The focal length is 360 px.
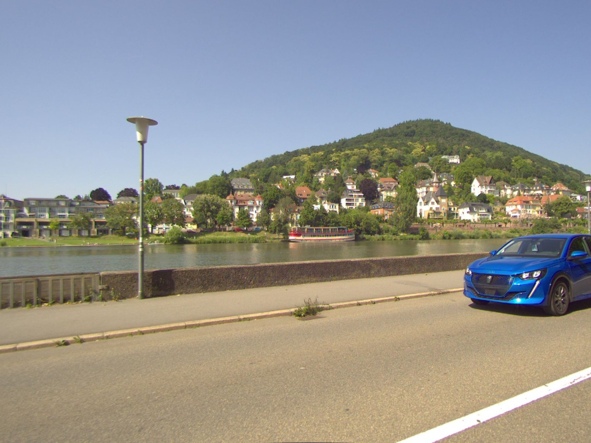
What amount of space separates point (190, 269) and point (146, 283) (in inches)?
40.1

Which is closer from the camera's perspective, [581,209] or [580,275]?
[580,275]

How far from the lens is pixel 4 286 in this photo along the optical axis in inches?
297

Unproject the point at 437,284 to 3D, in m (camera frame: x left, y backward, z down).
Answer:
(-3.61, -9.08, 1.55)

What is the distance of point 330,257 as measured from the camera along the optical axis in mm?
10930

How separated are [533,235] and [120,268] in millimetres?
9645

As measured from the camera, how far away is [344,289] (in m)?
8.83

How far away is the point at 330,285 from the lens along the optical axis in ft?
30.7

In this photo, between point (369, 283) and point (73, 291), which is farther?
point (369, 283)

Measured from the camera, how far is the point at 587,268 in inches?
274

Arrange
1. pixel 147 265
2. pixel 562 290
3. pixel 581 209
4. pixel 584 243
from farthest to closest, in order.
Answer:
pixel 581 209, pixel 147 265, pixel 584 243, pixel 562 290

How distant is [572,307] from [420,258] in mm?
6590

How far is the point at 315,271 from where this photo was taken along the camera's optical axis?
1073 centimetres

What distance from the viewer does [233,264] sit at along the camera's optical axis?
31.4ft

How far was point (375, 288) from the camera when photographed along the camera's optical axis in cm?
876

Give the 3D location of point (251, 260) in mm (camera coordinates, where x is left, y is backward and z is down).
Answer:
(1206, -10106, 1030)

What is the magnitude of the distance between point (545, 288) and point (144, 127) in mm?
9086

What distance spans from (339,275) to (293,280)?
61.9 inches

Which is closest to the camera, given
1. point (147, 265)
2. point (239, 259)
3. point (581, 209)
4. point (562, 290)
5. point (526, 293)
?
point (562, 290)

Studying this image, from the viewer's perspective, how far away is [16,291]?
25.1 ft

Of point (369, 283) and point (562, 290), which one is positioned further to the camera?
point (369, 283)

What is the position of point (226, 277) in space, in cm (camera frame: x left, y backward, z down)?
(177, -943, 139)

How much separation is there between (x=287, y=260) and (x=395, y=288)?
312 cm
